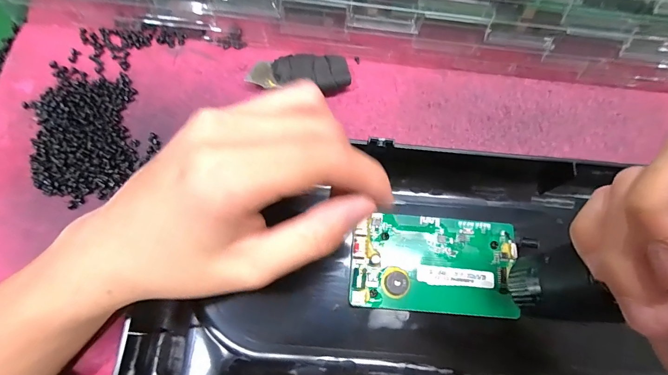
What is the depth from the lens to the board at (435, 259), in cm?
23.7
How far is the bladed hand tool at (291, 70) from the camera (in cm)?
27.4
